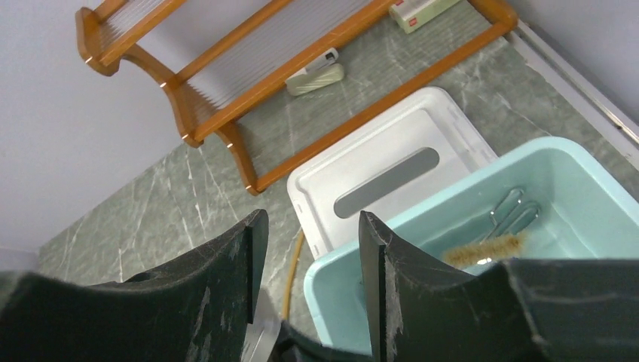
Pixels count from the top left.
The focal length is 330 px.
(1) how far sideways is the teal tub at (584, 226) from the tool tip
[cm]
Solution: Right: 26.8 cm
(2) Along the approach axis, how far is the teal tub at (584, 226) ahead of the jaws, in cm?
Solution: Approximately 9.4 cm
